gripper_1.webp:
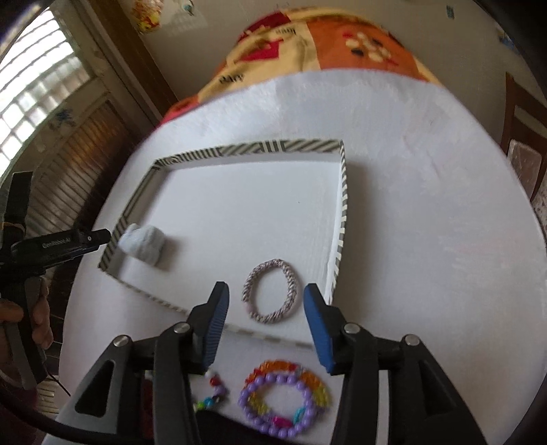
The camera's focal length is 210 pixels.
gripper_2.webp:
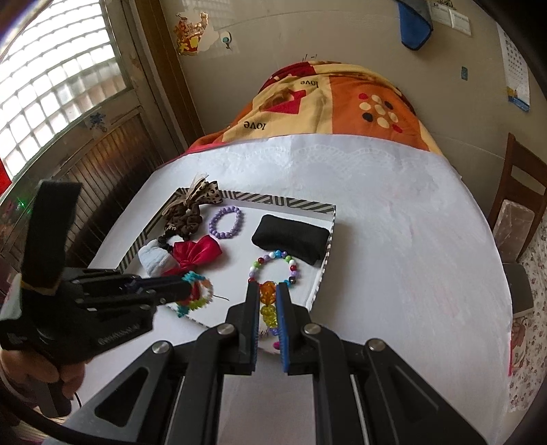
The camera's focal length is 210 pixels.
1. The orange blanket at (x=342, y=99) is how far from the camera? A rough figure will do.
about 44 cm
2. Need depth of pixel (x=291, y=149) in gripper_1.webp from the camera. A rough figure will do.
about 26 cm
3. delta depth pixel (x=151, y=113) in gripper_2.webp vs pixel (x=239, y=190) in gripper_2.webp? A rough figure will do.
about 19 cm
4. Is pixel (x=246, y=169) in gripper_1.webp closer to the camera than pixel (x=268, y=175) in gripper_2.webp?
yep
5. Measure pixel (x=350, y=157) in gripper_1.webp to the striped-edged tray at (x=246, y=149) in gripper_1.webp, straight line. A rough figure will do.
about 15 cm
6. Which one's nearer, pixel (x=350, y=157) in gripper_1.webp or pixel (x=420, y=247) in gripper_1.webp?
pixel (x=420, y=247) in gripper_1.webp
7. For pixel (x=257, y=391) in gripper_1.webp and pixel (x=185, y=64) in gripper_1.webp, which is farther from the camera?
pixel (x=185, y=64) in gripper_1.webp
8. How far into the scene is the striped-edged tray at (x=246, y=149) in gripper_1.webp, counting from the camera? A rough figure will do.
about 28 cm
